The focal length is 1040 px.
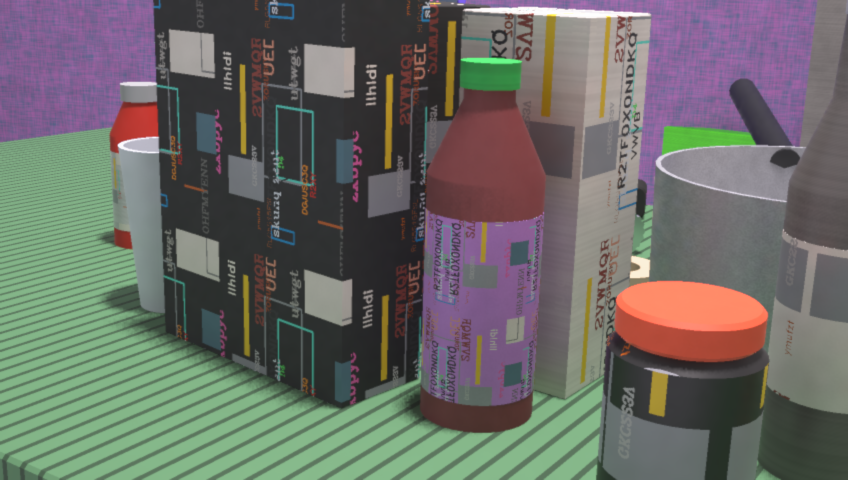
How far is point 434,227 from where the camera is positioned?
1.691ft

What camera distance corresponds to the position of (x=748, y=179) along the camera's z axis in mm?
723

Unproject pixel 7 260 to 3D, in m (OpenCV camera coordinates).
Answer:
(-0.322, 0.016, 0.803)

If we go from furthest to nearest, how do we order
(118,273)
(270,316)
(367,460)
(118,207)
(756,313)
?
(118,207) > (118,273) > (270,316) > (367,460) > (756,313)

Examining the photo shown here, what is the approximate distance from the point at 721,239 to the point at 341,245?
210 mm

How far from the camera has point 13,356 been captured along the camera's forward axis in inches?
24.07

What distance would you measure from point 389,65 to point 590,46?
10.2cm

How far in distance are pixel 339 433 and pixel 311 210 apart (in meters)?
0.115

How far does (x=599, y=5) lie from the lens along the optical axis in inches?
120.78

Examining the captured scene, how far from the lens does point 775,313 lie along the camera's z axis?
0.488m

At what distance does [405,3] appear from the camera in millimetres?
528

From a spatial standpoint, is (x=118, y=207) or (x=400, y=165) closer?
(x=400, y=165)

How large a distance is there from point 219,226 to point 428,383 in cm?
15.8

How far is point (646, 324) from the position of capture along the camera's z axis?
0.398 metres

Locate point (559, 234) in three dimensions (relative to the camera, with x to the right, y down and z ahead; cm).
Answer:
(7.2, -0.3, 55.4)

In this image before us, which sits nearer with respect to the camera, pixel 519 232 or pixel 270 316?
pixel 519 232

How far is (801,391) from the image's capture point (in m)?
0.473
